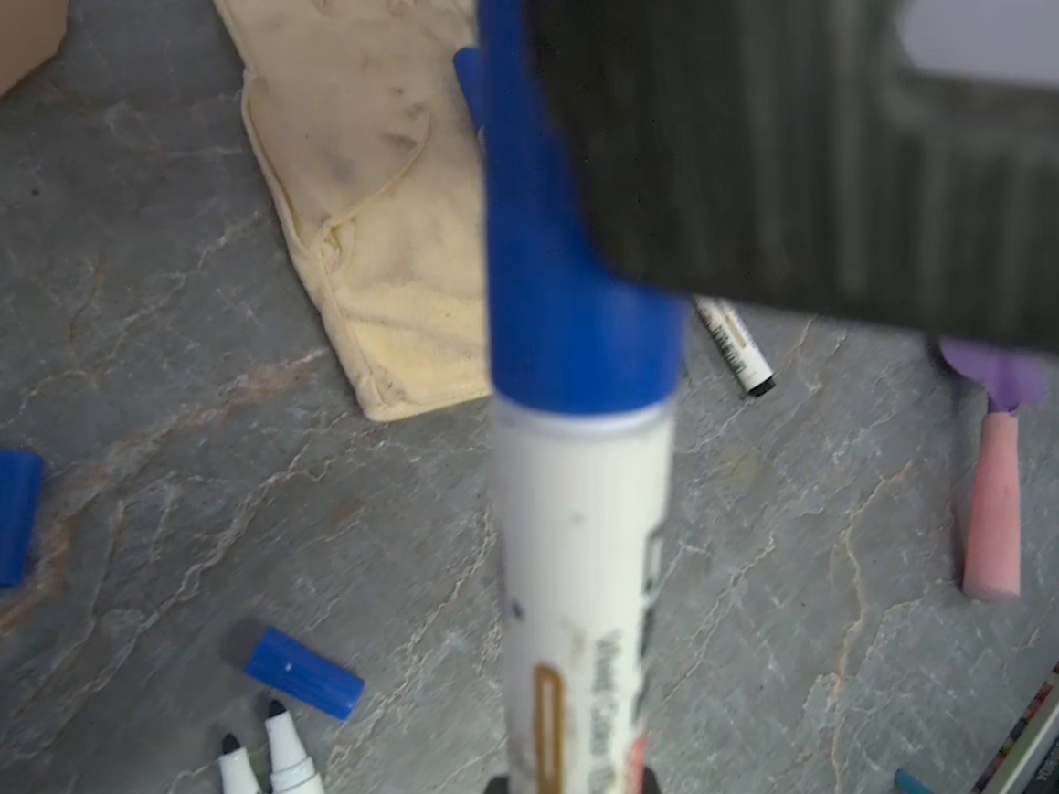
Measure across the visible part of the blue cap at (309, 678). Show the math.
Real size: about 3.3 cm
Opposite edges: (255, 648), (355, 704)
Apparent size = sqrt((355 - 255)^2 + (704 - 648)^2) = 115 px
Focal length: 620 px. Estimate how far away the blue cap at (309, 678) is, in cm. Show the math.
Distance from the camera = focal length * real size / apparent size = 620 * 3.3 / 115 = 17.8 cm
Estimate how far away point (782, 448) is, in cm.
31.1
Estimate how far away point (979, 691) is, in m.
0.328
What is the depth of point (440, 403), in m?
0.233
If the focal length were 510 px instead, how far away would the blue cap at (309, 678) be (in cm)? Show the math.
Distance from the camera = focal length * real size / apparent size = 510 * 3.3 / 115 = 14.6 cm
